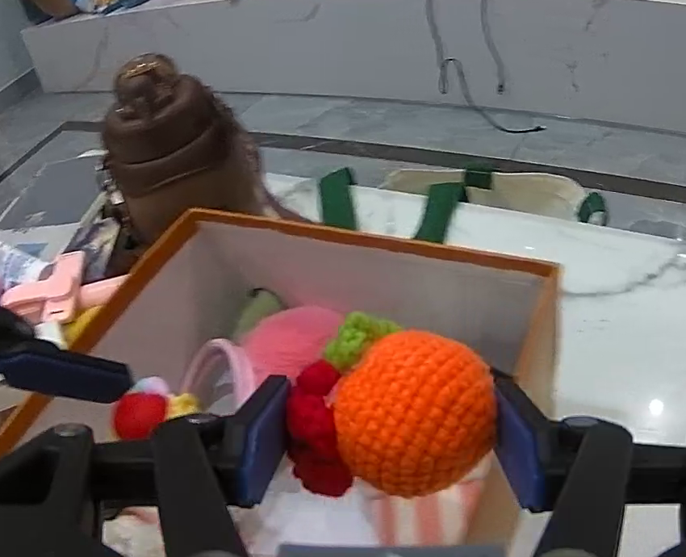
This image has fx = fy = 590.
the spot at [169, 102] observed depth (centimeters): 41.6
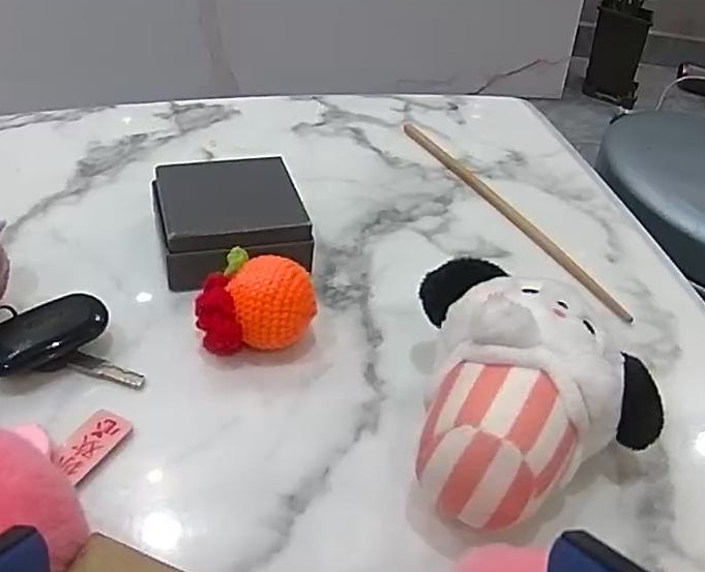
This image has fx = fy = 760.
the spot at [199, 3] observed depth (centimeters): 135.5
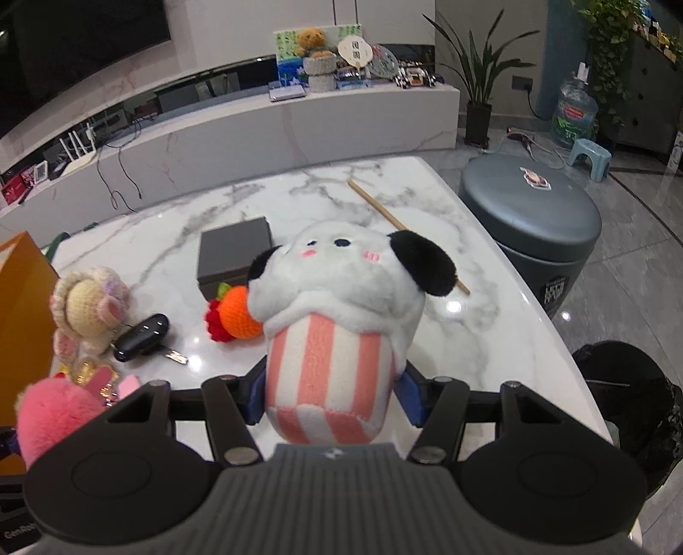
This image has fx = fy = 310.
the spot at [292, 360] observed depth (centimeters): 10.6
